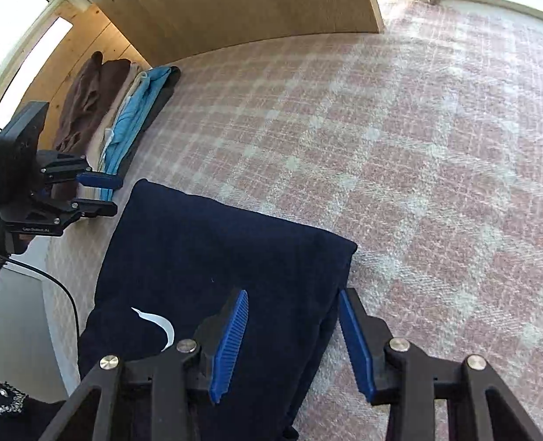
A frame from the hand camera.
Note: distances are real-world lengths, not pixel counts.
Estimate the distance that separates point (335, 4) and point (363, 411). 13.2 in
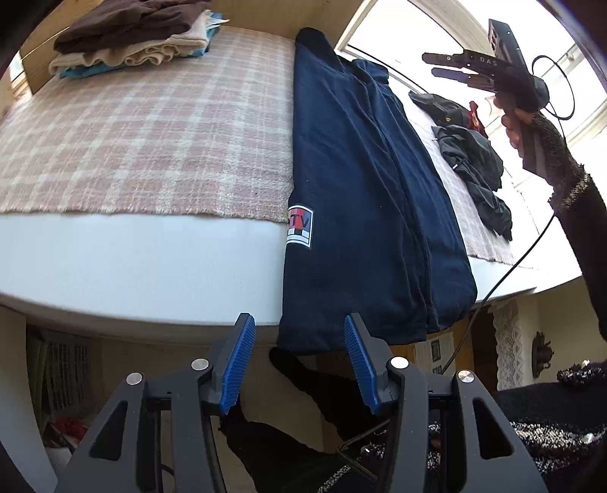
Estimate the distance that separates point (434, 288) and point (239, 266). 7.3 in
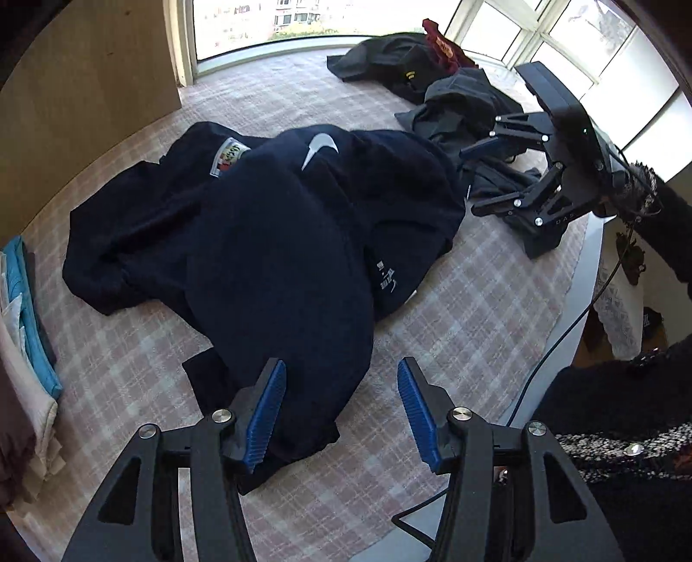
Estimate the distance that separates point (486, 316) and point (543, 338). 3.8 in
